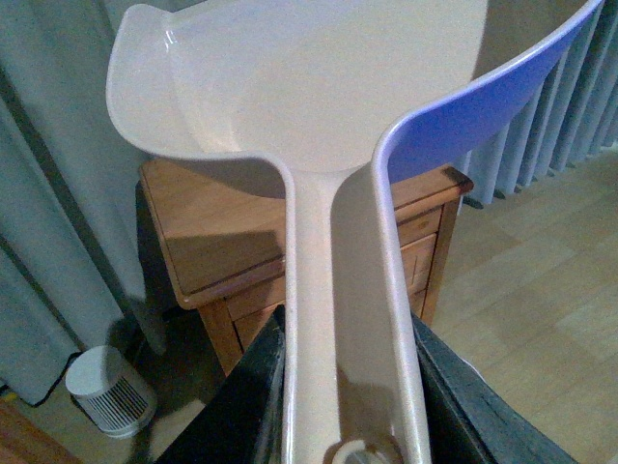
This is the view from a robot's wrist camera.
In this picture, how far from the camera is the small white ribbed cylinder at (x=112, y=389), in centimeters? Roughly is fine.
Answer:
75 cm.
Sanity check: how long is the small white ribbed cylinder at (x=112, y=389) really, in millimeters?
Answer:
206 mm.
